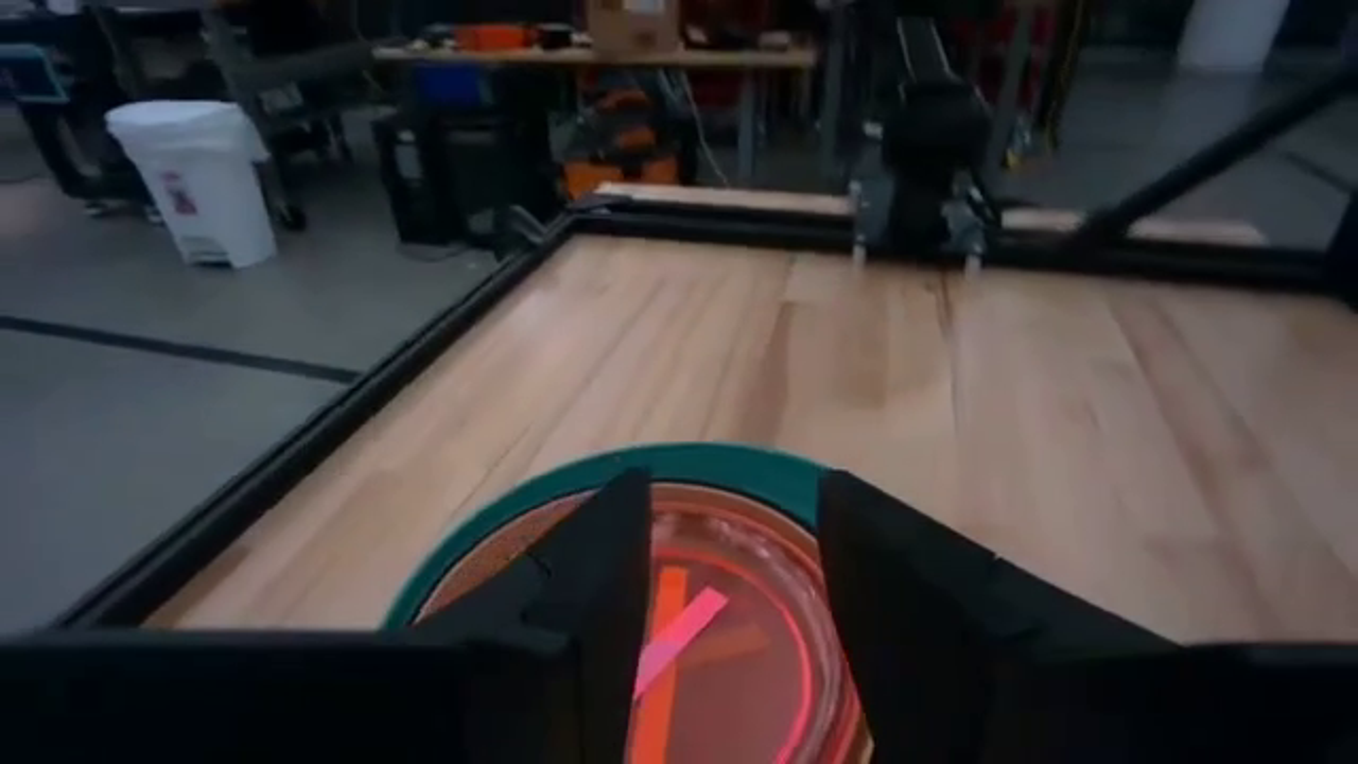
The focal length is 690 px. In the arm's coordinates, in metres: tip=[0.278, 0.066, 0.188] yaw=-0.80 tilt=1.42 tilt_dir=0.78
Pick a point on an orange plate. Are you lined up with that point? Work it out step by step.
Orange plate: at (733, 639)
Spot straight below the gripper: below the picture
Error right in the picture ≈ 0.005 m
Error up in the picture ≈ 0.113 m
Picture right, in the arm's axes = (cos(yaw), sin(yaw)) = (cos(-0.80), sin(-0.80)) = (0.697, -0.717)
Picture up, in the arm's axes = (-sin(yaw), cos(yaw)) = (0.717, 0.697)
Move = error right × picture right + error up × picture up = 0.005 × (0.697, -0.717) + 0.113 × (0.717, 0.697) = (0.085, 0.075) m
Target = tip + move = (0.278, 0.066) + (0.085, 0.075) = (0.363, 0.141) m
Length of the move = √(0.085² + 0.075²) = 0.113 m
Lined up (within 0.02 m)? 0.113 ≥ 0.02, so no
